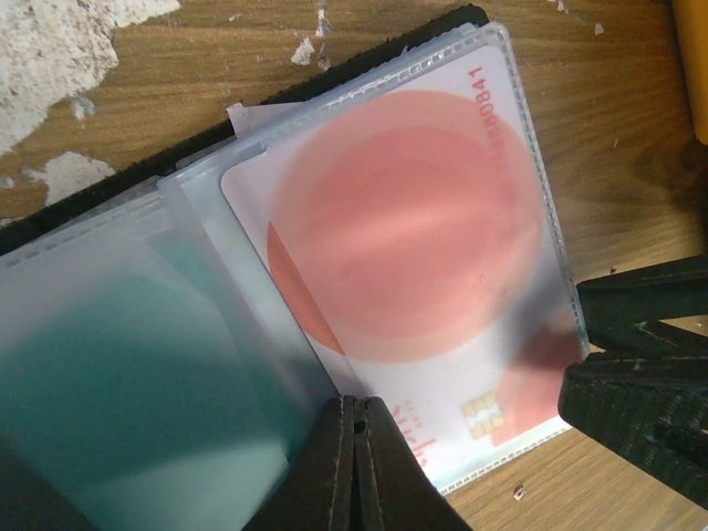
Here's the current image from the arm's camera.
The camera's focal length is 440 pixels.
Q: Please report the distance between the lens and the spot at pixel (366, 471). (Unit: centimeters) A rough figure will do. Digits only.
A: 7
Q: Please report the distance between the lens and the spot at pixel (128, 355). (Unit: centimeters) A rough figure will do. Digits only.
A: 7
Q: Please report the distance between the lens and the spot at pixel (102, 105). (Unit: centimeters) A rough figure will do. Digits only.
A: 7
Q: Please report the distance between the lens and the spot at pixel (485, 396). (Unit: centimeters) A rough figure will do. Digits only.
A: 10
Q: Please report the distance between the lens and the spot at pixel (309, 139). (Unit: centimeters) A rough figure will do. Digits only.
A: 7
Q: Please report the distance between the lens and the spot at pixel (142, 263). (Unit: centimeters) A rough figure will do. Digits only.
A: 7
